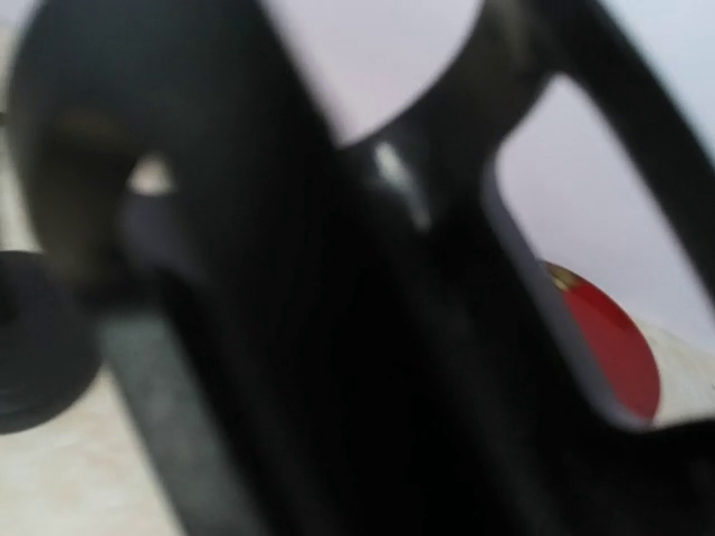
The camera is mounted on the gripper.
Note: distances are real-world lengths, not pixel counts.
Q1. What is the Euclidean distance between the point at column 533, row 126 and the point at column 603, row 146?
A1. 5.1 centimetres.

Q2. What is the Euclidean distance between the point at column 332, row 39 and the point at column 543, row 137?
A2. 16.8 centimetres.

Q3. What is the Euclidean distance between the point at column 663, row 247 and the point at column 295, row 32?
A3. 32.0 centimetres.

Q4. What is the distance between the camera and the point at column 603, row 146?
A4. 37.4 centimetres.

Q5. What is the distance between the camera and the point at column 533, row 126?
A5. 38.5 centimetres.

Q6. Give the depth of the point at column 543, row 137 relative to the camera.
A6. 38.7 centimetres.

